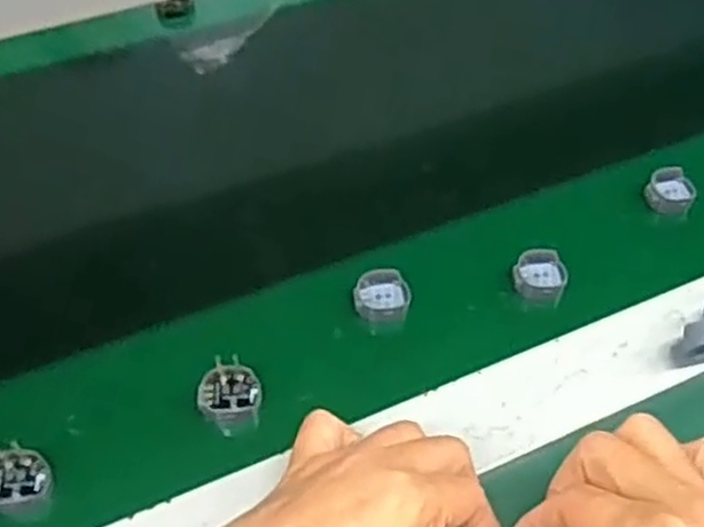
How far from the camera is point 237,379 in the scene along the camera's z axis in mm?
425

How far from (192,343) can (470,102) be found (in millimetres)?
727

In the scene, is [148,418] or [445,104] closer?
[148,418]

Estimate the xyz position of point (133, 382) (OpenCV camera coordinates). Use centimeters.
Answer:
(-10.5, 5.8, 43.1)

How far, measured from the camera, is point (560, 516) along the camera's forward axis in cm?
32.7

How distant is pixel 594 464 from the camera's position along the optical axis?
1.090 feet

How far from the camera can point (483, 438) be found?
40.4 cm

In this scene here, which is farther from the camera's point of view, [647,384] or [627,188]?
[627,188]

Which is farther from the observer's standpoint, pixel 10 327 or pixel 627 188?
pixel 10 327

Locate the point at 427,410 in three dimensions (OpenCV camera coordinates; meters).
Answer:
(0.036, 0.071, 0.410)

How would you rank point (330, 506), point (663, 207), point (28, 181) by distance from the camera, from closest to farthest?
point (330, 506)
point (663, 207)
point (28, 181)

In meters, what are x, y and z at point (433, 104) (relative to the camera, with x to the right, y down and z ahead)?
(0.103, -0.196, 1.073)

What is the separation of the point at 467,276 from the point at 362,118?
62.9 centimetres

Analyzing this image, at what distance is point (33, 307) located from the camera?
1.05 m

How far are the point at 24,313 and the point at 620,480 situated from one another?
0.89 metres

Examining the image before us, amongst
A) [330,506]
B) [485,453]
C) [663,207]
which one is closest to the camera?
[330,506]

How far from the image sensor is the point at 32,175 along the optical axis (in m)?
1.02

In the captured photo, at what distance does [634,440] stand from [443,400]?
0.333 feet

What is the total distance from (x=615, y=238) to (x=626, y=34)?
2.604 feet

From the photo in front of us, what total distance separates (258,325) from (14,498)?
0.443ft

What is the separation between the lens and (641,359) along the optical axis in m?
0.43

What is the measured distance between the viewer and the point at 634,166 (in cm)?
52.6

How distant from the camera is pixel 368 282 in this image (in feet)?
1.50
